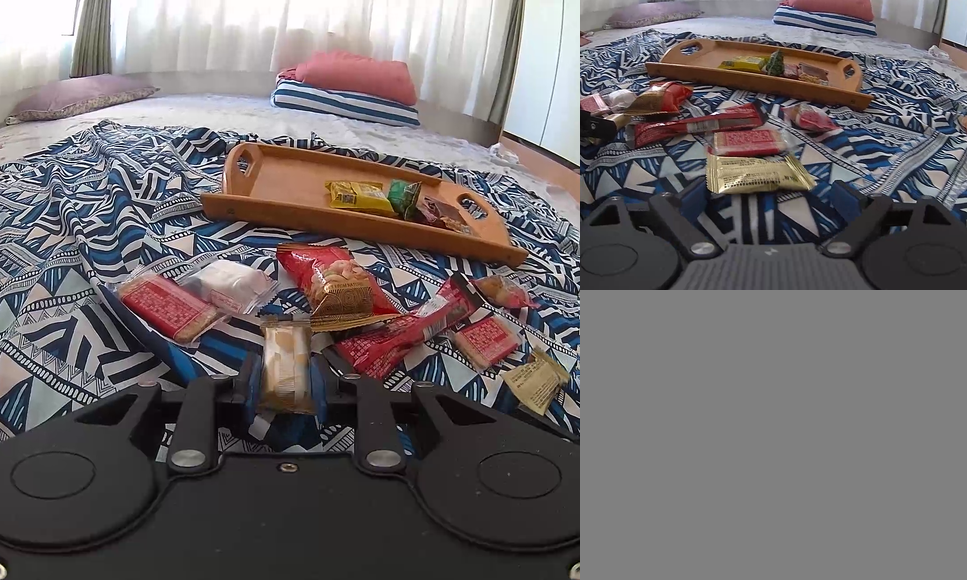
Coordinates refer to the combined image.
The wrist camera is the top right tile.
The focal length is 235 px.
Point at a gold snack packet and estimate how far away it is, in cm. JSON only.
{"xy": [755, 175], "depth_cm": 16.2}
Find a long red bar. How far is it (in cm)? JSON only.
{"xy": [696, 125], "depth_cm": 22.5}
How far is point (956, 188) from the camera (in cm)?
16.7
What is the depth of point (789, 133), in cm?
24.1
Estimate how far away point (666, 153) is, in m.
0.198
